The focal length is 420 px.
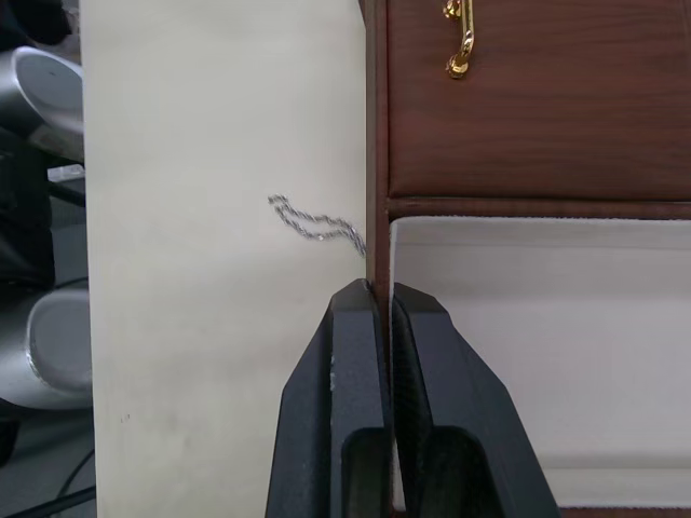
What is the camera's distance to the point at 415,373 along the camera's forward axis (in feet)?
0.222

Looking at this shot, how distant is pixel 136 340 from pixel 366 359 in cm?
17.7

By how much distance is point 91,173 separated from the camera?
23.1cm

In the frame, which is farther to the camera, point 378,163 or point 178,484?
point 178,484

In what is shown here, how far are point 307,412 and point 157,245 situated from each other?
185 millimetres

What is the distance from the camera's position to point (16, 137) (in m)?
0.329

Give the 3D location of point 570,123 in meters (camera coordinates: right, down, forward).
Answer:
(0.050, -0.030, 0.093)

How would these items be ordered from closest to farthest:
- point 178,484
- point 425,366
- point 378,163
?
point 425,366
point 378,163
point 178,484

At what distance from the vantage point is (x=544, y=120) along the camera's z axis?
0.093m

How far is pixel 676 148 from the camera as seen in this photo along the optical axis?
0.094 meters

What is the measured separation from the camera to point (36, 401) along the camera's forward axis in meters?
0.297

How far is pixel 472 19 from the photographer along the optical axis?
95 mm

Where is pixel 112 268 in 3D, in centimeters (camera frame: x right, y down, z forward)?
(-12.0, 0.5, 21.5)

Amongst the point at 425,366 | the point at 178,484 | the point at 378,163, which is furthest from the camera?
the point at 178,484

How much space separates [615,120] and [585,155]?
0.013 metres

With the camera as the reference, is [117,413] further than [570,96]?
Yes

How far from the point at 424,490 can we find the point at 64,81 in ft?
1.428

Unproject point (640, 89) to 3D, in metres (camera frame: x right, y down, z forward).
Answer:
(0.069, -0.039, 0.097)

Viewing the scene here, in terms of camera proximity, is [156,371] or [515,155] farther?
[156,371]

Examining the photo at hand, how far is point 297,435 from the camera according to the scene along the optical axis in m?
0.060

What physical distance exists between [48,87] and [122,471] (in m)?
0.319

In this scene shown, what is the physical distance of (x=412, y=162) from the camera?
88 millimetres

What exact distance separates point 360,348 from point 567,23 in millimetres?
91
